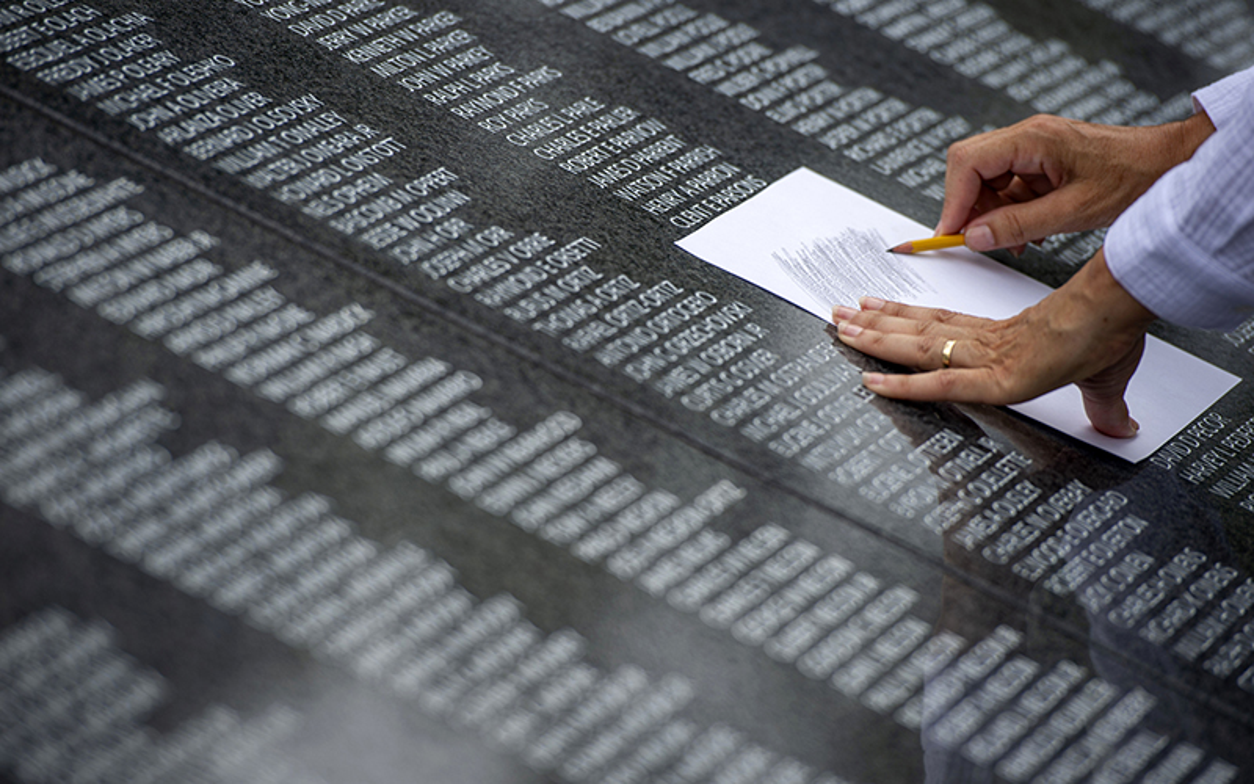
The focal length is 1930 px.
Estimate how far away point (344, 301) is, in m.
0.95
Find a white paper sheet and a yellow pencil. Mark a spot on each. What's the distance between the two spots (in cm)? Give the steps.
White paper sheet: pixel (850, 262), depth ≈ 109.9 cm
Yellow pencil: pixel (931, 243), depth ≈ 112.3 cm
Offset in the image plane ≈ 5.2 cm
Depth offset = 112.3 − 109.9 = 2.4 cm
Distance = √(offset in the image plane² + depth offset²) = √(5.2² + 2.4²) = 5.7 cm
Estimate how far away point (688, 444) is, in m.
0.95
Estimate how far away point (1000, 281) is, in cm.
112.3
